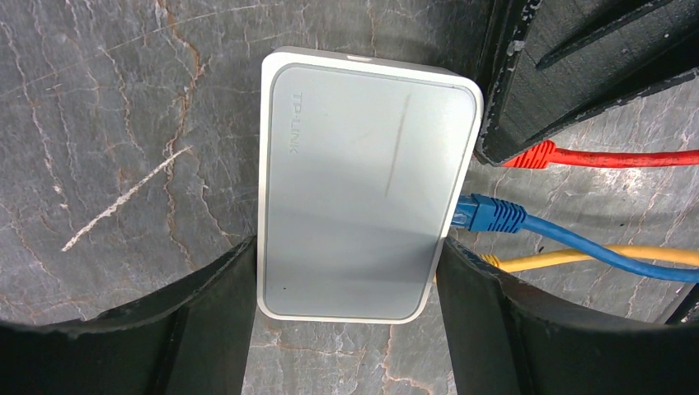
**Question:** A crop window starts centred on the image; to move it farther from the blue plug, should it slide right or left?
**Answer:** Left.

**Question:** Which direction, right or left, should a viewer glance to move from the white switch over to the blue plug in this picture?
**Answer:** Right.

